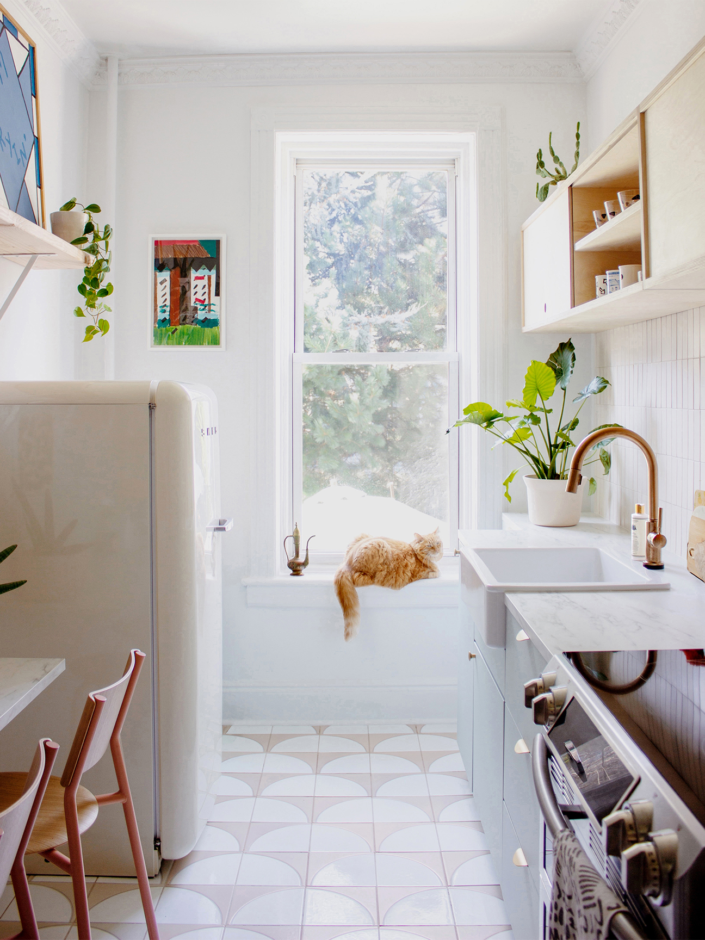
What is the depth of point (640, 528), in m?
1.901
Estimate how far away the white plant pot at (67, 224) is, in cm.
224.4
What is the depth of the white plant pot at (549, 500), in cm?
240.6
